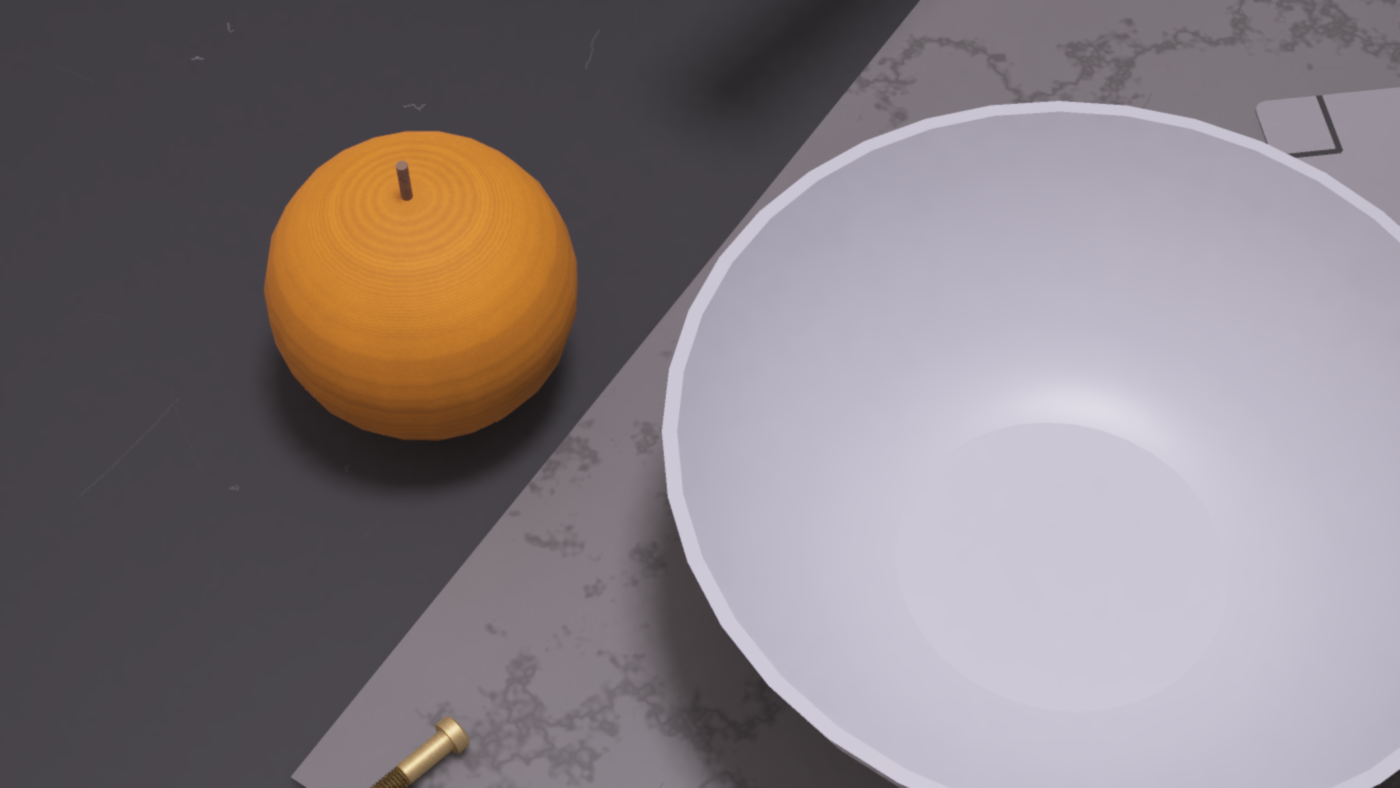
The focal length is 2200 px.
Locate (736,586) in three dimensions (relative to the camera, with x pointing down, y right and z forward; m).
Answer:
(0.038, 0.007, 0.436)

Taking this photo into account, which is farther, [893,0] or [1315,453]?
[893,0]

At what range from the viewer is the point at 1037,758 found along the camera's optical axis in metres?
0.45

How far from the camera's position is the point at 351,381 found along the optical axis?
463 mm

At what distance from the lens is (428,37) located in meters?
0.57

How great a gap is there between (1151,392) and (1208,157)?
0.06m

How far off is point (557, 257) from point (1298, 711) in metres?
0.18

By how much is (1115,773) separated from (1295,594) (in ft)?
0.20

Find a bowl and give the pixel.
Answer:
(1057, 455)

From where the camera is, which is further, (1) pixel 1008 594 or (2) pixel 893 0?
(2) pixel 893 0

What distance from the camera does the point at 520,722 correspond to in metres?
0.46

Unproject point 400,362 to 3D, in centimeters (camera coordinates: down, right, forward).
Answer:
(-0.7, -6.2, 45.8)

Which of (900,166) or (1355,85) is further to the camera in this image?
(1355,85)

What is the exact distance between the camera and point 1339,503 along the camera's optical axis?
0.47m

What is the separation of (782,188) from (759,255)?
0.08m

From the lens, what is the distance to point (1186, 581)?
47.6 cm

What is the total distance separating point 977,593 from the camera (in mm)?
474

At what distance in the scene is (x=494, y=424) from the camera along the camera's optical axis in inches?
19.87
